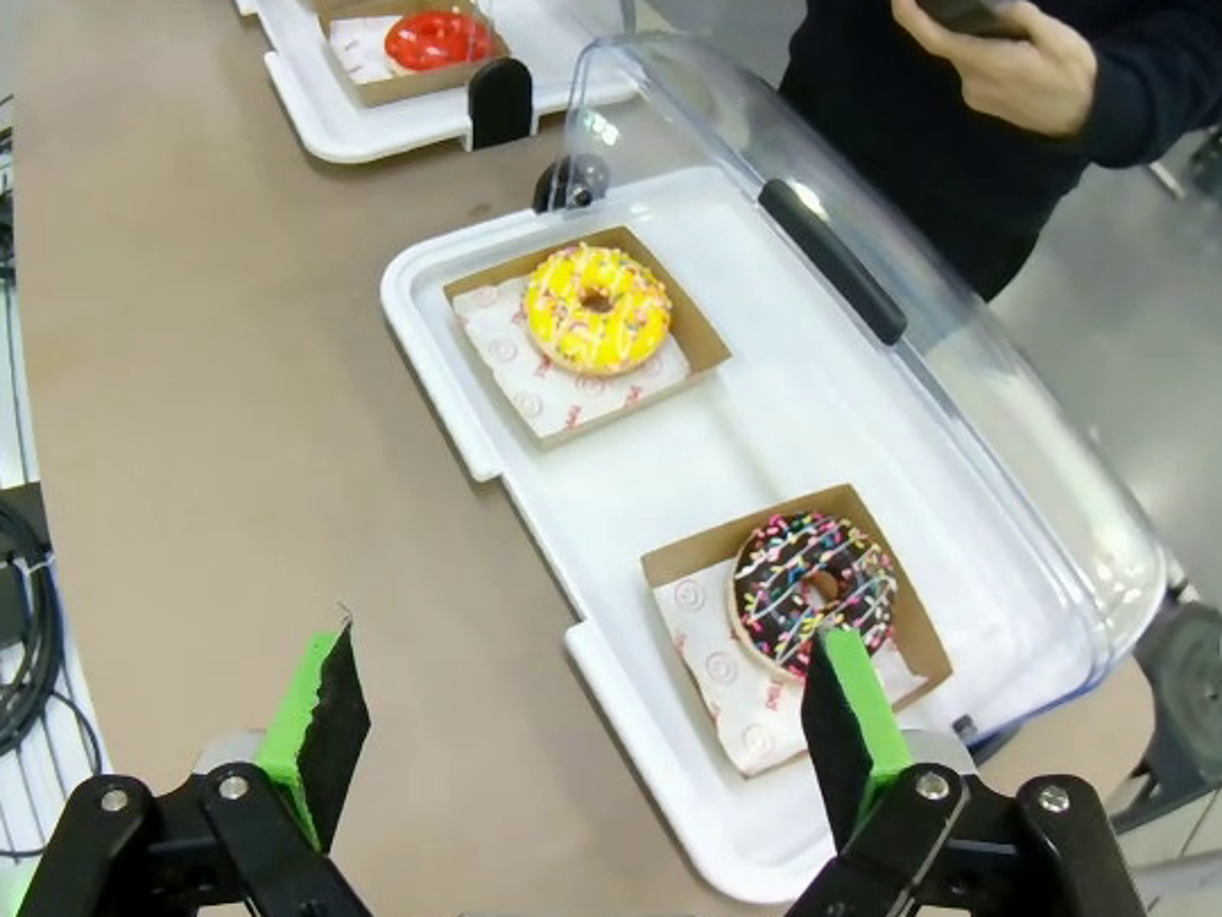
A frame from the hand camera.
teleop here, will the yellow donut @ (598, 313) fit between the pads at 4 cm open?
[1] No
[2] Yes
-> 1
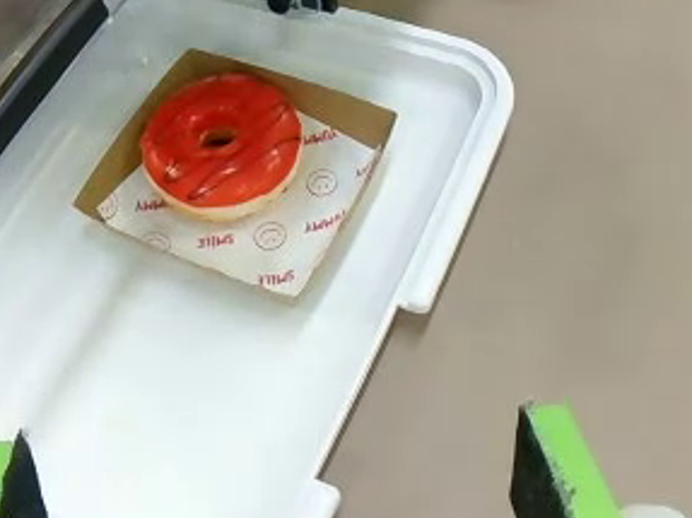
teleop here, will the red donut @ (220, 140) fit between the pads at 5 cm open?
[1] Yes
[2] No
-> 2
